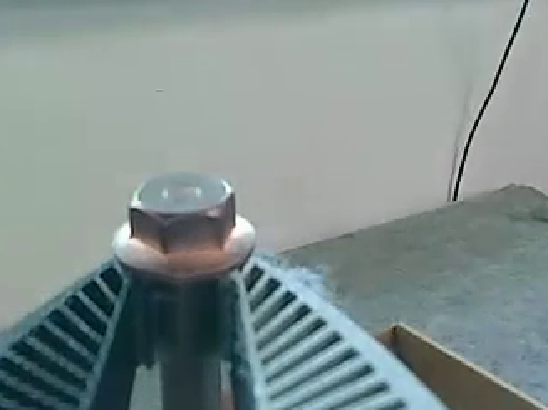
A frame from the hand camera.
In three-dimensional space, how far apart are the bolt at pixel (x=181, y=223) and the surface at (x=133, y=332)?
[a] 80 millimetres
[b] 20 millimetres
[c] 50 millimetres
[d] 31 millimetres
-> [b] 20 millimetres
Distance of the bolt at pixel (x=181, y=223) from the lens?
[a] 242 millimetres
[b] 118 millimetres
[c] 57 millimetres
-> [b] 118 millimetres
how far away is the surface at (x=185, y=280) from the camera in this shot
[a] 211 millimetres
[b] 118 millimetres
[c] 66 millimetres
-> [b] 118 millimetres
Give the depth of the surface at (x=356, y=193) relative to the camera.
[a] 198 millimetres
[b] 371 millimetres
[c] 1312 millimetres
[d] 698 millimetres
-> [d] 698 millimetres
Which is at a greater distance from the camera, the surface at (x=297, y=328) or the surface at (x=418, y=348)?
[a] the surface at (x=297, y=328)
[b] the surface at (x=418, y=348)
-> [b] the surface at (x=418, y=348)
